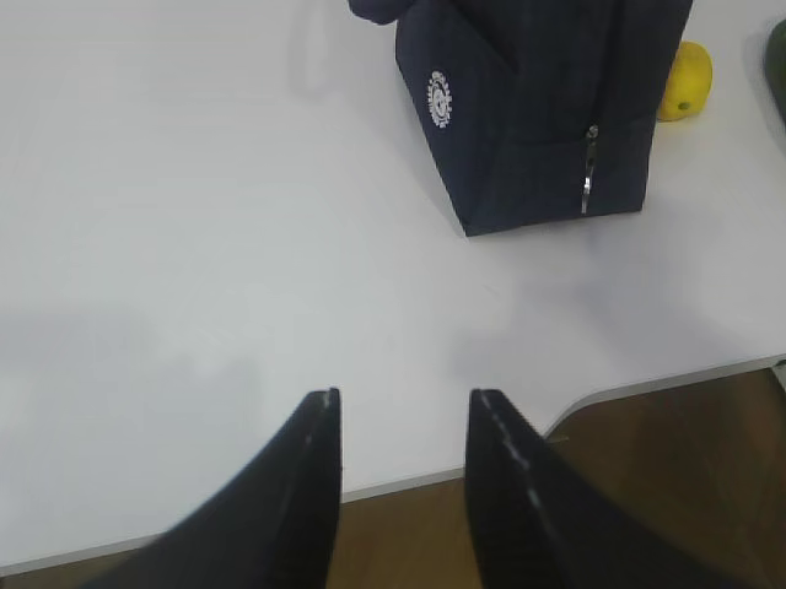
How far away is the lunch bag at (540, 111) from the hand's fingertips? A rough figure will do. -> ~25 centimeters.
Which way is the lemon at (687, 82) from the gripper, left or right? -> Right.
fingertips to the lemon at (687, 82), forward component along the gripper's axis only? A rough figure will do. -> ~38 centimeters.
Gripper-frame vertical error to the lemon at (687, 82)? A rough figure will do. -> Up 5 centimeters.
